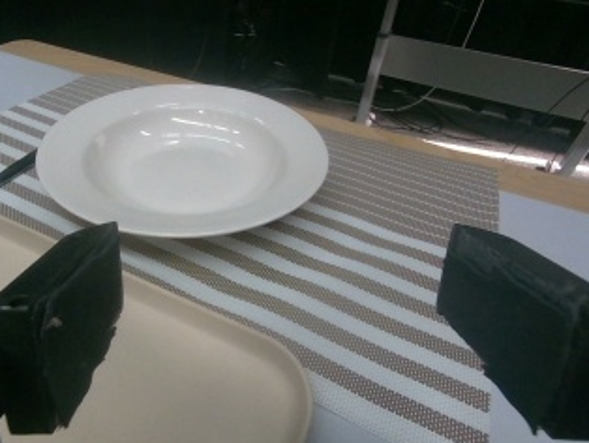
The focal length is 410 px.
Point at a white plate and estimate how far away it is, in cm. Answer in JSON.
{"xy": [186, 162], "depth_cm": 33.8}
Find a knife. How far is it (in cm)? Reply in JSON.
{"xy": [19, 166], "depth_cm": 33.1}
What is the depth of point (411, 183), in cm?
34.8
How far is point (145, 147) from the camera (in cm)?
34.9
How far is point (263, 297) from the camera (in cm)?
24.5
